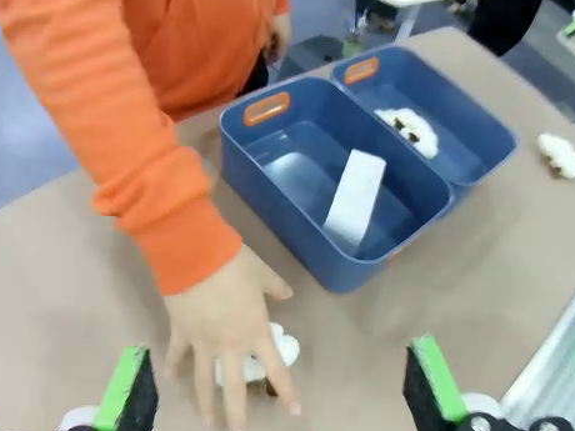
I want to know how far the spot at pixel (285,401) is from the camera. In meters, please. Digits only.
0.404
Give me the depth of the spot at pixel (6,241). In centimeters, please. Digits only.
50.8
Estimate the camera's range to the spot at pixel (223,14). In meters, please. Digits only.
0.611
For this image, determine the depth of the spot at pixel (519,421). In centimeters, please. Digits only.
64.2
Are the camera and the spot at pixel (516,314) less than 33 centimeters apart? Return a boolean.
False
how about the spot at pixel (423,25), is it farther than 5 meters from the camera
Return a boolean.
False
